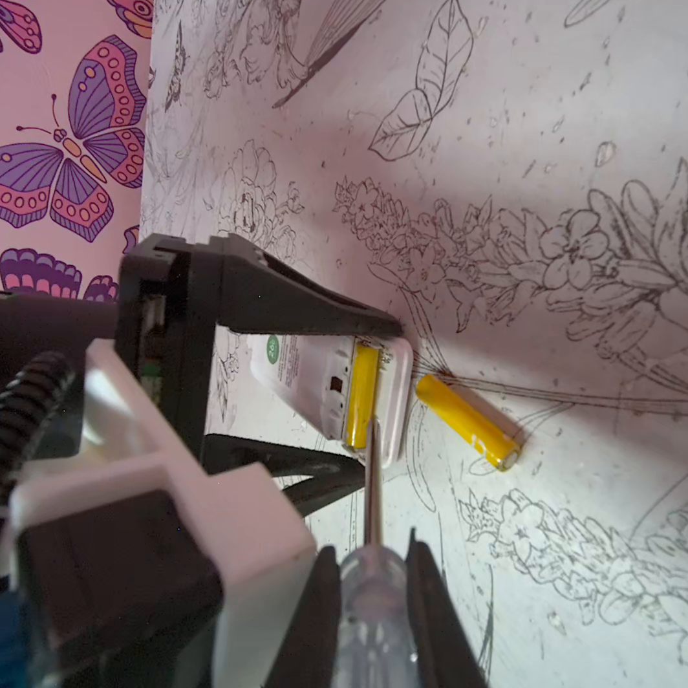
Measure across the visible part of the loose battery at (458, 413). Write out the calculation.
Physical size ≈ 4.4 cm
Opposite edges: (420, 380), (514, 462)
Apparent size = √((514 − 420)² + (462 − 380)²) = 125 px
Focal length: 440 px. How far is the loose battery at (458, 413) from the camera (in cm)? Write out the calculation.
Distance from the camera = focal length × physical size ÷ apparent size = 440 × 4.4 ÷ 125 = 15.5 cm
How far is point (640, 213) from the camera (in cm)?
11.8
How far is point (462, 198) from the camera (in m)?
0.165
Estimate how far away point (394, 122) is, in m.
0.195
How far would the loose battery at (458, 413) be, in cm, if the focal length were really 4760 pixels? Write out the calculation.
Distance from the camera = focal length × physical size ÷ apparent size = 4760 × 4.4 ÷ 125 = 167.6 cm
